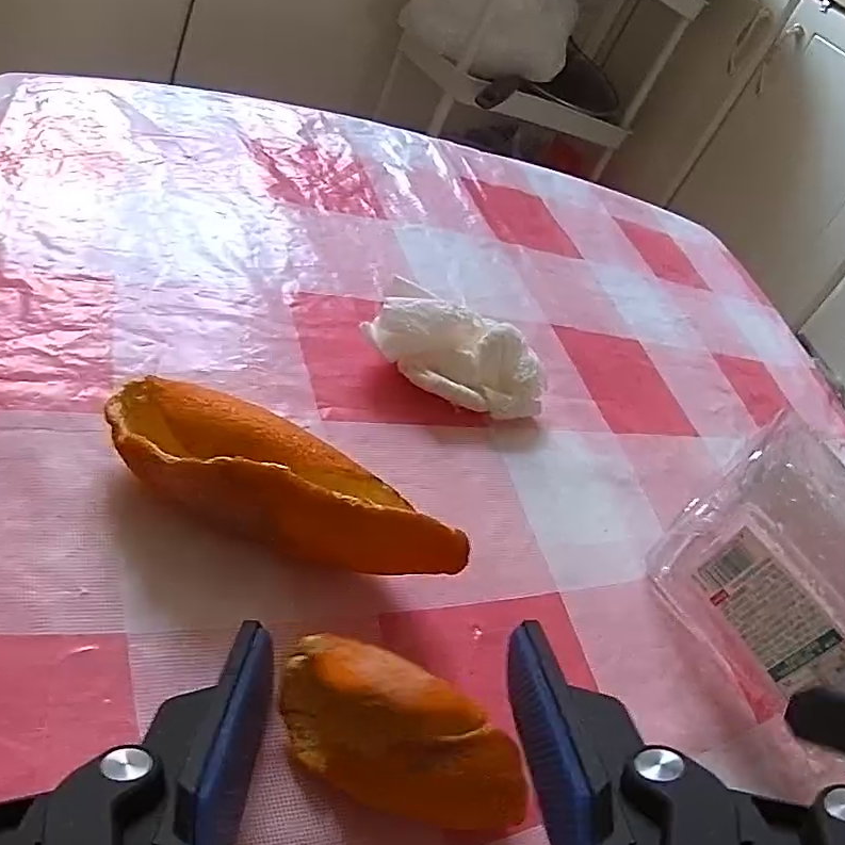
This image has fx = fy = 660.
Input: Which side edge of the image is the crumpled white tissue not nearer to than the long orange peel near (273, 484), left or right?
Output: left
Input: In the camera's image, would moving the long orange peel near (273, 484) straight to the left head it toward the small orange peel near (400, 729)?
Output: no
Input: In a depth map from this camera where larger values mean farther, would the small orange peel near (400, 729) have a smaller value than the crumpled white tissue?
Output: yes
